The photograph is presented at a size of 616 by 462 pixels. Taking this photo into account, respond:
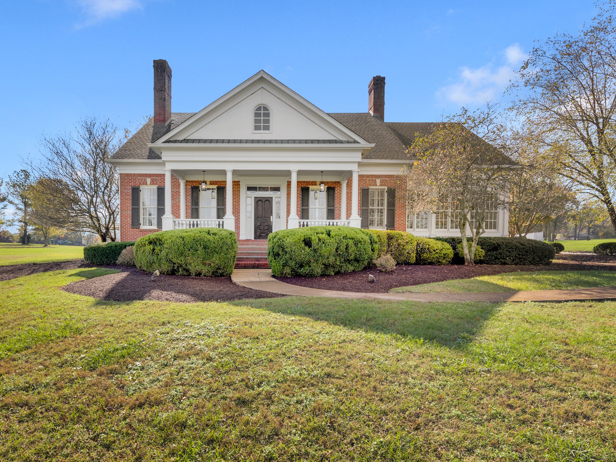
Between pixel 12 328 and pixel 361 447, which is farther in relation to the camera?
pixel 12 328

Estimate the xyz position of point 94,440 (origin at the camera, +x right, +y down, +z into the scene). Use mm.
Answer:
(-1638, 1604, 2446)

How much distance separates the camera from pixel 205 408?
2713mm

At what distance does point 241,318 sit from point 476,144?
33.7 ft

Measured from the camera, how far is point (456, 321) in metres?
4.73

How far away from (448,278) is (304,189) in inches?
330

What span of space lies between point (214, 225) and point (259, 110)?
213 inches

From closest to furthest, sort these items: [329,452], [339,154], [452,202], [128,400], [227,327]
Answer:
[329,452] → [128,400] → [227,327] → [452,202] → [339,154]

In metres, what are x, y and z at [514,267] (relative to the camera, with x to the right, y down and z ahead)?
(7.00, 1.23, 11.09)

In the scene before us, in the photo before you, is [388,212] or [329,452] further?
[388,212]

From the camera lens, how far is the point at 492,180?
1127cm

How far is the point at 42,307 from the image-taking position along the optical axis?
210 inches

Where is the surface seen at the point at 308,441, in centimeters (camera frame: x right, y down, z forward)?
(0, 158, 243)

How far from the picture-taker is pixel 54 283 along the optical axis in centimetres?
789

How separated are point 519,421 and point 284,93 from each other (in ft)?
45.9

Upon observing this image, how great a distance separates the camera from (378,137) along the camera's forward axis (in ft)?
56.1

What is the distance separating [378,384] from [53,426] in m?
2.75

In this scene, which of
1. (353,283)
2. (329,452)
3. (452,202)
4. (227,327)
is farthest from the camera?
(452,202)

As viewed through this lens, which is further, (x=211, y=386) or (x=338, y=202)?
(x=338, y=202)

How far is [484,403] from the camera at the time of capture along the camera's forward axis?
2828 mm

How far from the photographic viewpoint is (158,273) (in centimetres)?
892

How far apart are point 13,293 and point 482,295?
9728 mm

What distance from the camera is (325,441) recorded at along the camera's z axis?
7.96 feet
